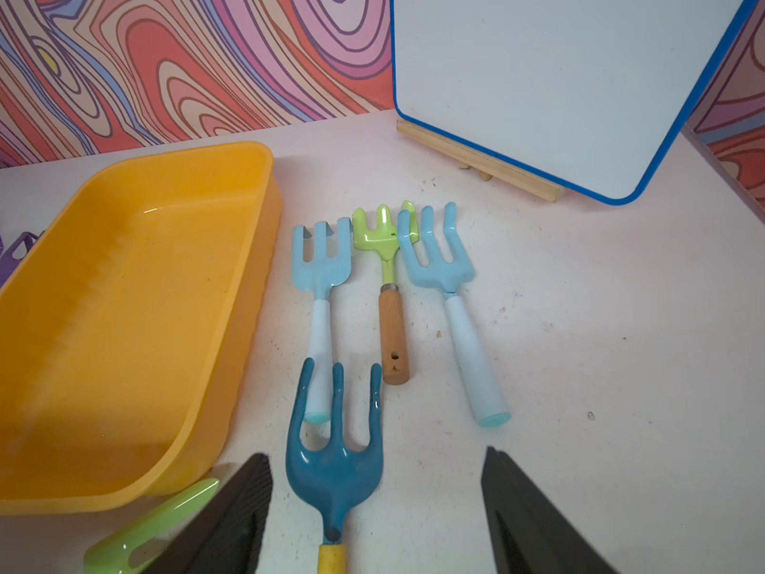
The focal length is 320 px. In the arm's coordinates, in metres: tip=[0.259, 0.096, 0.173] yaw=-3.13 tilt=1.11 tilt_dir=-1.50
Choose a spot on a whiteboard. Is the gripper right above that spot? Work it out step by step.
Whiteboard: pixel (567, 86)
Spot straight below the gripper: (414, 512)
Offset right in the image ≈ 0.150 m
Offset up in the image ≈ 0.269 m
Image right, in the arm's axes = (cos(yaw), sin(yaw)) = (cos(-3.13), sin(-3.13)) = (-1.000, -0.012)
Image up, in the arm's axes = (-sin(yaw), cos(yaw)) = (0.012, -1.000)
Move = offset right × image right + offset up × image up = 0.150 × (-1.000, -0.012) + 0.269 × (0.012, -1.000) = (-0.147, -0.271) m
New position = tip + move = (0.259, 0.096) + (-0.147, -0.271) = (0.112, -0.175) m
Length of the move = √((-0.147)² + (-0.271)²) = 0.308 m
Lined up (within 0.02 m)? 0.308 ≥ 0.02, so no
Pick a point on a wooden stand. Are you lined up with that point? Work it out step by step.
Wooden stand: pixel (471, 158)
Spot straight below the gripper: (414, 512)
Offset right in the image ≈ 0.085 m
Offset up in the image ≈ 0.308 m
Image right, in the arm's axes = (cos(yaw), sin(yaw)) = (cos(-3.13), sin(-3.13)) = (-1.000, -0.012)
Image up, in the arm's axes = (-sin(yaw), cos(yaw)) = (0.012, -1.000)
Move = offset right × image right + offset up × image up = 0.085 × (-1.000, -0.012) + 0.308 × (0.012, -1.000) = (-0.081, -0.309) m
New position = tip + move = (0.259, 0.096) + (-0.081, -0.309) = (0.178, -0.213) m
Length of the move = √((-0.081)² + (-0.309)²) = 0.319 m
Lined up (within 0.02 m)? 0.319 ≥ 0.02, so no
